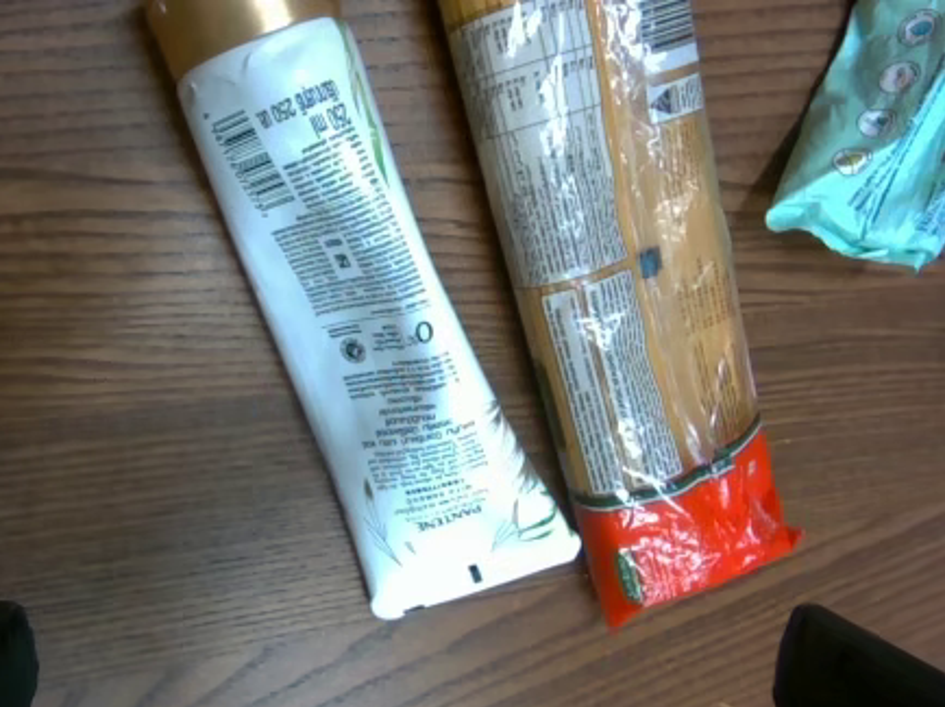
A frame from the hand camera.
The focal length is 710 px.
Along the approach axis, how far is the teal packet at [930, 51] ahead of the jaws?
about 21.8 centimetres
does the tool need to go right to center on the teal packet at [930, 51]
yes
